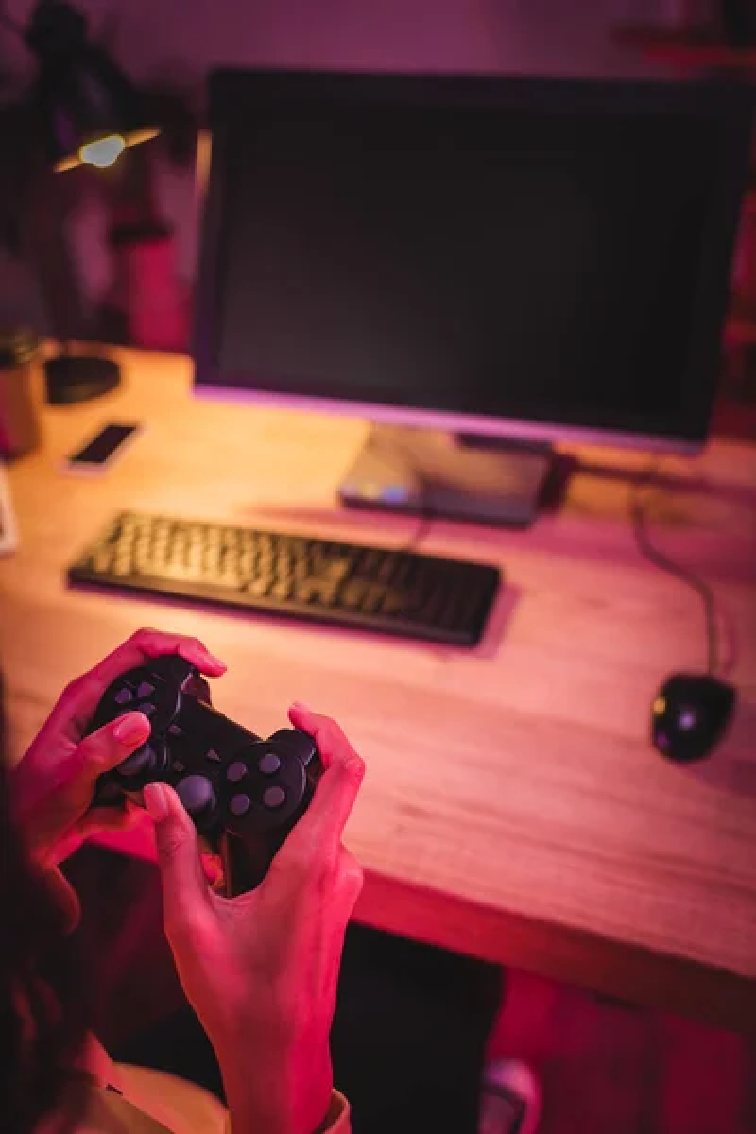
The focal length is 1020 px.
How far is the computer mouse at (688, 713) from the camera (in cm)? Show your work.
Edge pixels: (686, 672), (686, 764)
True span ≈ 7.5 cm
Apparent span = 764 − 672 = 92 px
Depth = focal length × true span / apparent span = 1020 × 7.5 / 92 = 83.2 cm
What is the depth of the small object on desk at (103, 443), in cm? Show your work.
Edge pixels: (78, 469), (130, 422)
True span ≈ 8.8 cm
Apparent span = √((130 − 78)² + (469 − 422)²) = 70 px
Depth = focal length × true span / apparent span = 1020 × 8.8 / 70 = 128.2 cm
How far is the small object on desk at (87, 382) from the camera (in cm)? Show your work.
Edge pixels: (44, 378), (120, 378)
True span ≈ 10.8 cm
Apparent span = 120 − 44 = 76 px
Depth = focal length × true span / apparent span = 1020 × 10.8 / 76 = 144.9 cm
